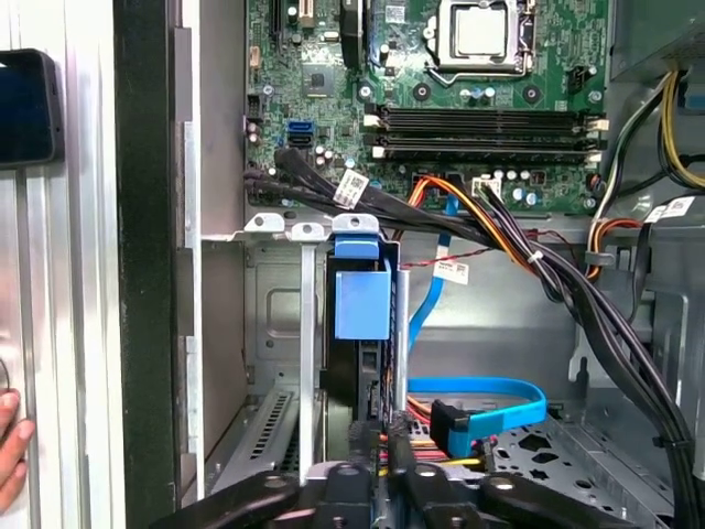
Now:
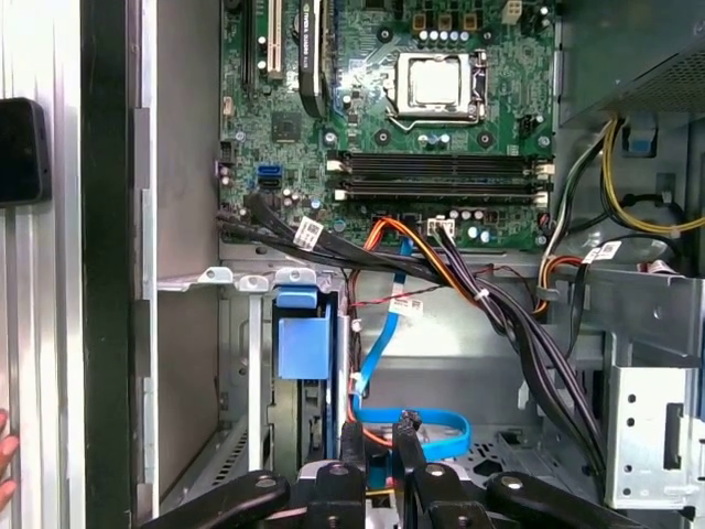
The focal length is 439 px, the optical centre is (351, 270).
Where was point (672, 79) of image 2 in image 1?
out of view
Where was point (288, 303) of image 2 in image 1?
[347, 254]
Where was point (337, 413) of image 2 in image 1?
[397, 378]
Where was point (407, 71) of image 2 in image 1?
[448, 18]
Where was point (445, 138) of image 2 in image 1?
[490, 92]
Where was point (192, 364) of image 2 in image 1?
[222, 332]
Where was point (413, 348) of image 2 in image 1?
[451, 319]
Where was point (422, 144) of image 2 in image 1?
[464, 100]
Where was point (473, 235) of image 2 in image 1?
[517, 197]
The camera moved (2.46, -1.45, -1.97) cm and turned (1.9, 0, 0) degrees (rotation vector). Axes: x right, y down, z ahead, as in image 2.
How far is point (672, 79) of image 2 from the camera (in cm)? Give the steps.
In image 1: out of view, so can't triangulate
Depth by eye ≈ 23.6 cm
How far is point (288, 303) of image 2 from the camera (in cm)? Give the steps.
In image 1: (347, 254)
Lens distortion: small
Without the rotation = (347, 254) rotated by (-1.9, 0, 0) degrees = (347, 269)
Shift in x = 347 - 288 = 59 px
Pixels from centre = 347 - 351 = -4 px
Depth = (focal length * move right - pixels from centre * move ahead) / shift = (439 * 2.46 - (-4) * (-1.97)) / 59 = (1079.94 - 7.88) / 59 = 1072.06 / 59 = 18.2 cm
